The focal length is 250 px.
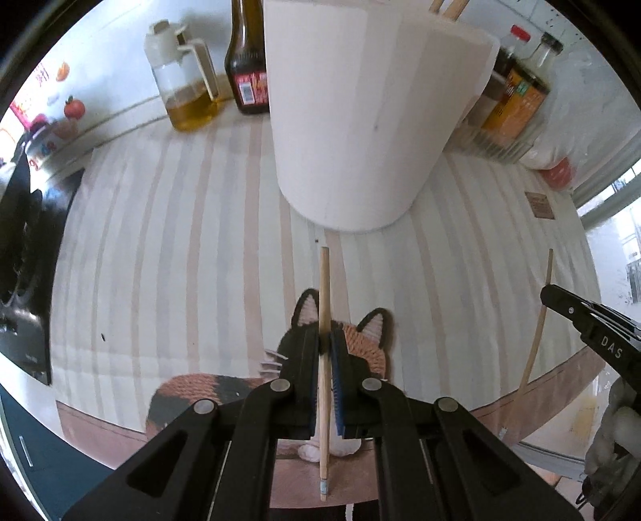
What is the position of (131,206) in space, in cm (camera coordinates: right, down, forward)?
(-25.3, -8.6, 24.3)

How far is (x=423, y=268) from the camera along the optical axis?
0.236 metres

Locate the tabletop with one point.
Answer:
(534, 410)

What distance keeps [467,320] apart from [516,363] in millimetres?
99

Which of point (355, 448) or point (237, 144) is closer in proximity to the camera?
point (355, 448)

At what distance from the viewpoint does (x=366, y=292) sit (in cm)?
22.7

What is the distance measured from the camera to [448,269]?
0.237 metres

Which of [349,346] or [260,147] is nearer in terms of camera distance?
[349,346]

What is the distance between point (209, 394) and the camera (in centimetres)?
19.2

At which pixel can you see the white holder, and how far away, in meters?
(373,120), 0.113 meters

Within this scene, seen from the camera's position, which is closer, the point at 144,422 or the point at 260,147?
the point at 144,422

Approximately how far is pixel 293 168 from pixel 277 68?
0.087m

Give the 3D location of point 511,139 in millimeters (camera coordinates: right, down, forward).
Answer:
(284, -200, 247)

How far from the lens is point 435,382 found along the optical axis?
0.204 metres

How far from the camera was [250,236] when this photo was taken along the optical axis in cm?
23.7

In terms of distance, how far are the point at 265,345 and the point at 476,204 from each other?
29.8 centimetres

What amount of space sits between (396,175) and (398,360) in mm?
160

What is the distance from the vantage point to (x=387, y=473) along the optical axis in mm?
40

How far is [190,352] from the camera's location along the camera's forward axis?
202 millimetres
